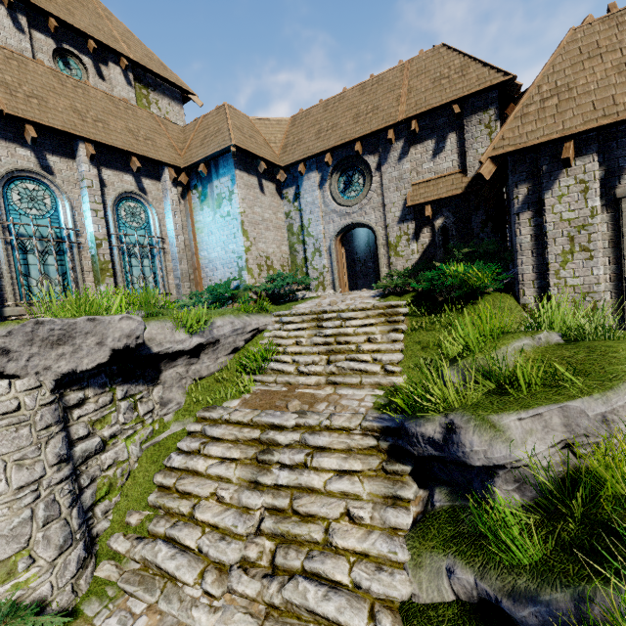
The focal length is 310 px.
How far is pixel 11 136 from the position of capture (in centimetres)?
898

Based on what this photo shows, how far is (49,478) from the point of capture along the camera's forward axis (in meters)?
4.74

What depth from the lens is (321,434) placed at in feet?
19.0

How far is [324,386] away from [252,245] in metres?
7.56

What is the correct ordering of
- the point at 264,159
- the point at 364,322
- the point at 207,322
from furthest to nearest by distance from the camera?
the point at 264,159, the point at 364,322, the point at 207,322

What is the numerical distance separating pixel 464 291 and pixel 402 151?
256 inches

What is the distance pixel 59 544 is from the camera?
4578mm

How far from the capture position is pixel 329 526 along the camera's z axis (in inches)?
183

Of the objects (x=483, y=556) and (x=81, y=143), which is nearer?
(x=483, y=556)

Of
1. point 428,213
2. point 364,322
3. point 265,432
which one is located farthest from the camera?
point 428,213

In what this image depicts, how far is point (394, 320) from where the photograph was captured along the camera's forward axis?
8680 mm

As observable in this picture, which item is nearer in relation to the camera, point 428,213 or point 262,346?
point 262,346

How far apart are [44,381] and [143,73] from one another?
17296mm

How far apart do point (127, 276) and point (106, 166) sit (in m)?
3.89

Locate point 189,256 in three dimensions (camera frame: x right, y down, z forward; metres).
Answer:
(-5.45, -2.48, 13.80)

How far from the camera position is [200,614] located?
4.09 meters

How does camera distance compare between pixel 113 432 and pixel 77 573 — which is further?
pixel 113 432

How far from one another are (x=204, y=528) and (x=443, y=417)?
421cm

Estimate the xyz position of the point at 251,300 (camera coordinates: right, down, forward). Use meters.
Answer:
(-2.34, -0.47, 11.98)

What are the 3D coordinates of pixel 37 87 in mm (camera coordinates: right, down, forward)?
(-8831, -7231, 10039)

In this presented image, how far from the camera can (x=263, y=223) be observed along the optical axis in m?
13.6

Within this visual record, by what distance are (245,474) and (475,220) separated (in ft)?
34.0

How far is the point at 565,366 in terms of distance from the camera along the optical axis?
4.11 m
